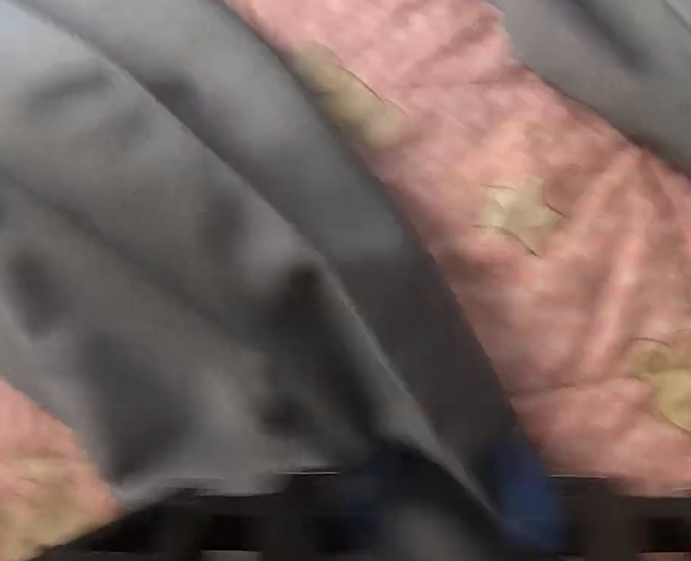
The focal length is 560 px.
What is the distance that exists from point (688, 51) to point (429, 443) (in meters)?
0.162

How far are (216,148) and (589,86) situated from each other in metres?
0.118

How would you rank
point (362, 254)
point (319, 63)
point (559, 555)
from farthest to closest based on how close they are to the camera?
point (319, 63) → point (362, 254) → point (559, 555)

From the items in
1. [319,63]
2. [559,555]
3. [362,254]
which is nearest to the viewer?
[559,555]

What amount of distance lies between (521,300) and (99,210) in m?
0.129

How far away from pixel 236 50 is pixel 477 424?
0.130 m

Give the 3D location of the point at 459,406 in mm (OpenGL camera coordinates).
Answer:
(26, -29, -124)

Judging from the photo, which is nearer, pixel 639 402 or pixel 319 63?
pixel 639 402

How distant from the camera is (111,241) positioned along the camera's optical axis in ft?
0.498

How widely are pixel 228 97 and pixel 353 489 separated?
118 mm

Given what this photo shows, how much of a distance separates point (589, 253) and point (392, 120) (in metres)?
0.078

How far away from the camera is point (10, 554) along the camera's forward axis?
14.9 centimetres

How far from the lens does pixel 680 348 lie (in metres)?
0.148

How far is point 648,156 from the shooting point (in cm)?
16.6

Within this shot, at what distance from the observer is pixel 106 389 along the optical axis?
0.461 feet

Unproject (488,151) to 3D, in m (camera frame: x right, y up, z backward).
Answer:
(0.045, 0.043, -0.174)

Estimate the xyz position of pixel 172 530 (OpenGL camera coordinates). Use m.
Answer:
(-0.028, -0.037, -0.077)

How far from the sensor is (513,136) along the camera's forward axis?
0.570 ft

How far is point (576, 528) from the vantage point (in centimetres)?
7.0

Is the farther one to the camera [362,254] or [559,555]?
[362,254]

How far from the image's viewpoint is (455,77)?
0.182 meters

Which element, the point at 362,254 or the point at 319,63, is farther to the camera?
the point at 319,63

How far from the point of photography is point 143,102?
159mm
